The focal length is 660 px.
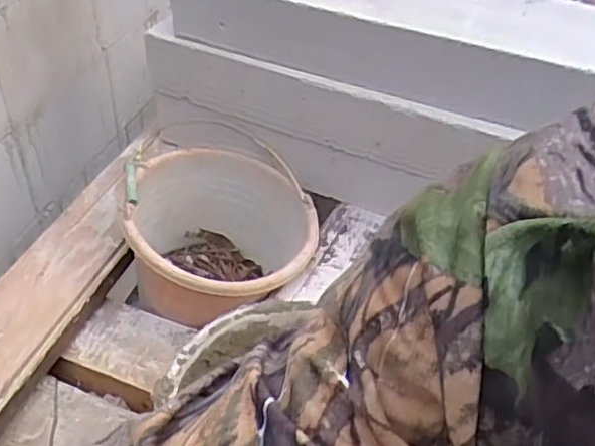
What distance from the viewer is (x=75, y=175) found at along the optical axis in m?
1.356

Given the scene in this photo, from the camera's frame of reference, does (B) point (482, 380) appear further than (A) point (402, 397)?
No

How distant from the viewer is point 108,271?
2.935ft

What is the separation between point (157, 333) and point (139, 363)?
0.055 meters

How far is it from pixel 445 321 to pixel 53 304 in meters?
0.774

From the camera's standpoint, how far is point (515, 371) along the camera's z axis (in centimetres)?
18.6

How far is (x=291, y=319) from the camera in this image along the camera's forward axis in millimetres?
674

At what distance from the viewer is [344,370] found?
0.223 m

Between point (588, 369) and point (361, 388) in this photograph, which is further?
point (361, 388)

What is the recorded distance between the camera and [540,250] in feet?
0.610

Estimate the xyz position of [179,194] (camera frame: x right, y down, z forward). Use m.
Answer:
(-0.184, -0.045, 1.028)

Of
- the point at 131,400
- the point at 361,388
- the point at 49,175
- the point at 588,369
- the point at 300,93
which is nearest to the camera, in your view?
the point at 588,369

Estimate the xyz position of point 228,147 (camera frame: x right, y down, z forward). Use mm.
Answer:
(-110, -121, 1046)

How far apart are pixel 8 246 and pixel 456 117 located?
84.5 centimetres

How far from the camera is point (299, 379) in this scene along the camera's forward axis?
0.229 metres

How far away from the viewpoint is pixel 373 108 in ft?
2.919

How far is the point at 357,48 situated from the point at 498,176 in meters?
0.645

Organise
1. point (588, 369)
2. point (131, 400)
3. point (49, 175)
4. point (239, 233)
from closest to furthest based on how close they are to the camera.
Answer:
1. point (588, 369)
2. point (131, 400)
3. point (239, 233)
4. point (49, 175)

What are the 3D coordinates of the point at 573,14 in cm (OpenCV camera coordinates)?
(35.3, -26.7, 83.5)

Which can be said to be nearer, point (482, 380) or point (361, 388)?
point (482, 380)

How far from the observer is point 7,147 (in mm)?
1158

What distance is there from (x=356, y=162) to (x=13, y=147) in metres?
0.626

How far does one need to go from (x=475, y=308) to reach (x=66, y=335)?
759mm
